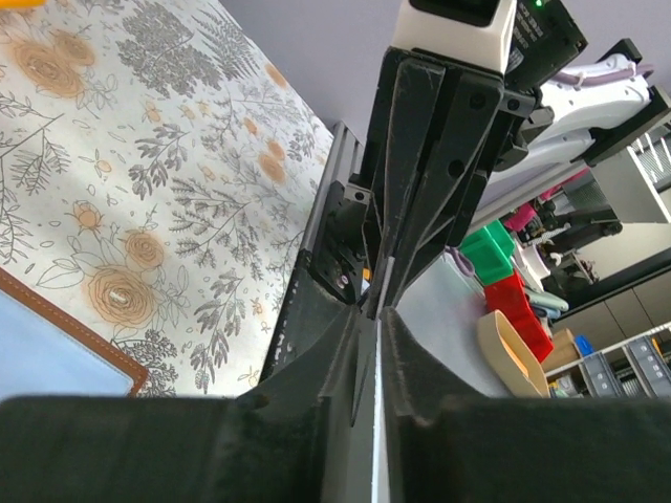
depth separation the point at (631, 132) to the point at (594, 30): 175 mm.
the point at (456, 335) depth from viewpoint: 686 mm.
Distance (the point at (175, 327), the point at (305, 377)): 230 mm.
camera-to-point at (175, 327) distance: 295 mm.
Distance (the point at (456, 335), the point at (631, 132)): 368 mm.
viewer distance to the point at (135, 369): 251 mm.
